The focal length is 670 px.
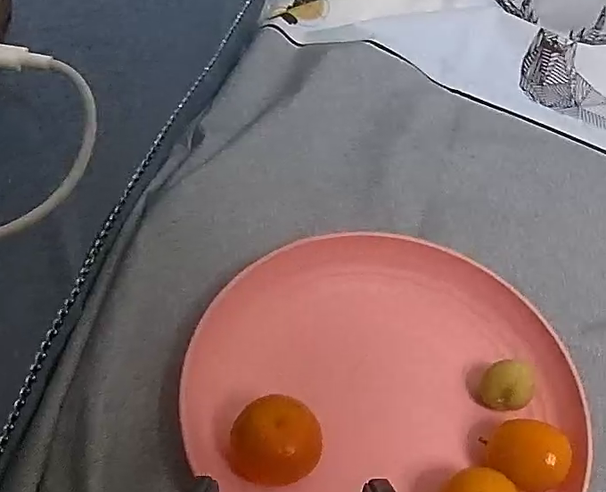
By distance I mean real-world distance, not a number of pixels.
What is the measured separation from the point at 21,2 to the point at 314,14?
1.069 feet

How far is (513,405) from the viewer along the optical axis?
0.316 metres

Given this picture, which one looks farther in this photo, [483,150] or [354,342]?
[483,150]

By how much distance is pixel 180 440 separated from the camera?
0.923ft

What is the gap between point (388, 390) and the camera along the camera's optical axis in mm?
323

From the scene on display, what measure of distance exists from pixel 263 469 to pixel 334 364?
0.074 metres

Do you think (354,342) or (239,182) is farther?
(239,182)

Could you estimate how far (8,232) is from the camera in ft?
0.622

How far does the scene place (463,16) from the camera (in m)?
0.563

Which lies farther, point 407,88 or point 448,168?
point 407,88

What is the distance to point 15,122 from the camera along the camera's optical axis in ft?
0.744

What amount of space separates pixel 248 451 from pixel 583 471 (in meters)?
0.161

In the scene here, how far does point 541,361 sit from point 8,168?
272mm

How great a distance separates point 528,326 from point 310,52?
0.274m

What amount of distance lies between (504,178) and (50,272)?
313mm

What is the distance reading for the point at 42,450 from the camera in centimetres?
25.9

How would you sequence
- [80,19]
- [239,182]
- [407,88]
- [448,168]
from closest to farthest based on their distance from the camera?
[80,19]
[239,182]
[448,168]
[407,88]

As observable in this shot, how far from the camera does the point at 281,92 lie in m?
0.461

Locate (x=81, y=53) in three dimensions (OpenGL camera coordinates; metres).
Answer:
(-0.096, 0.086, -0.272)

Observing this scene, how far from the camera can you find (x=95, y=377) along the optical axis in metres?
0.285

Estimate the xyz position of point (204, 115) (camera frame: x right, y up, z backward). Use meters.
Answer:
(-0.066, 0.089, -0.441)

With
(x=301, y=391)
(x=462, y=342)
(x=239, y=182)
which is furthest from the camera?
(x=239, y=182)

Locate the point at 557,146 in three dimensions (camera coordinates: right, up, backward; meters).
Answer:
(0.196, 0.081, -0.485)
